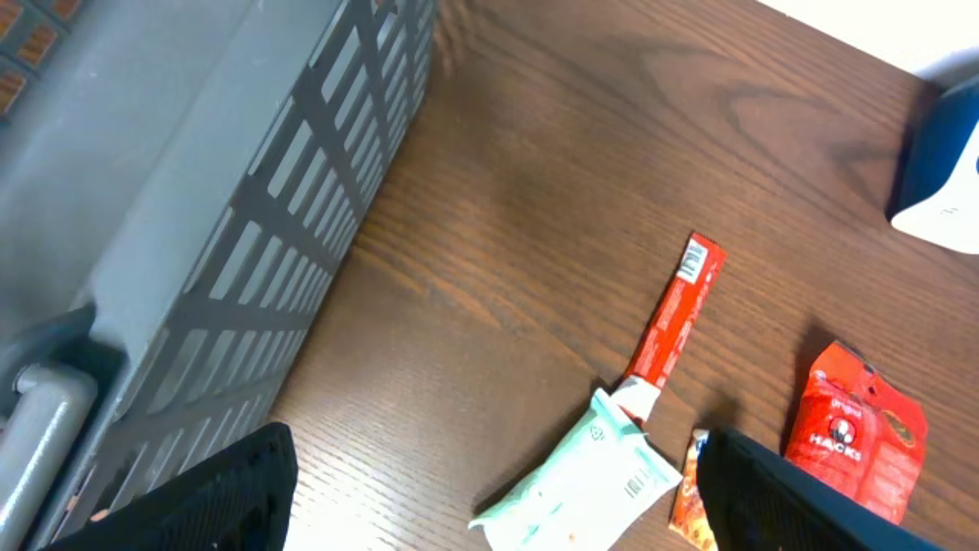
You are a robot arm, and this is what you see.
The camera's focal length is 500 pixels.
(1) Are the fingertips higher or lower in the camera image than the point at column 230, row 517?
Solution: higher
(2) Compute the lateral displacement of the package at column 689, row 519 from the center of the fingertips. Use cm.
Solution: right: 13.7
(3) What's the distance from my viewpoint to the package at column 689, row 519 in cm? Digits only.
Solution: 34.3
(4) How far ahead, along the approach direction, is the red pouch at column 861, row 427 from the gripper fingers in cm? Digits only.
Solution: 18.7
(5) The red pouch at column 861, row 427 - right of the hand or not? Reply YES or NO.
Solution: YES
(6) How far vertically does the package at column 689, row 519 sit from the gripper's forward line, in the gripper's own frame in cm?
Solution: down: 23.1
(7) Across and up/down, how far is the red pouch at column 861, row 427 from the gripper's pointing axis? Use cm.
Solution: right: 25.4 and down: 17.0
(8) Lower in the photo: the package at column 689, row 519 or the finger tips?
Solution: the package at column 689, row 519
